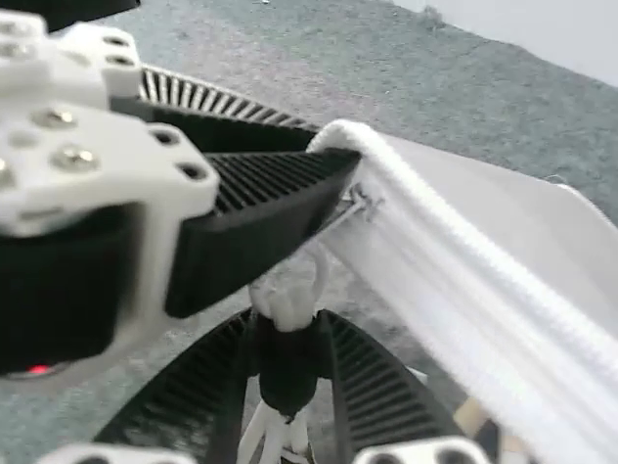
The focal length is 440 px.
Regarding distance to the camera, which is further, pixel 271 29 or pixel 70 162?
pixel 271 29

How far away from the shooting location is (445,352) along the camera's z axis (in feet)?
0.409

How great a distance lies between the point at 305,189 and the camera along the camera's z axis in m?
0.101

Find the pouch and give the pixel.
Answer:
(483,222)

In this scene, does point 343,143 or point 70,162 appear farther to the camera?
point 343,143

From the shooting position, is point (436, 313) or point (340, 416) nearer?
point (340, 416)

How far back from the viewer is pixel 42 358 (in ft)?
0.260

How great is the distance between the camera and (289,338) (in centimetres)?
12.3

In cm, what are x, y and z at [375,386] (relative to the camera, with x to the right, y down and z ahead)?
(1.4, 3.3, 9.4)

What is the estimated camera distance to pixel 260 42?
400mm

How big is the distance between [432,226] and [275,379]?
0.202ft

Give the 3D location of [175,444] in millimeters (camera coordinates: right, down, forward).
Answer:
(-23, 37, 77)

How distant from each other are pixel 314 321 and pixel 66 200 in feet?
0.256

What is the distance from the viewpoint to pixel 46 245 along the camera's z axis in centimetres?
6.5

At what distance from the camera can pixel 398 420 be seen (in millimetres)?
84

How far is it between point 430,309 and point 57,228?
97mm

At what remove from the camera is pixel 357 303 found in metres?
0.230
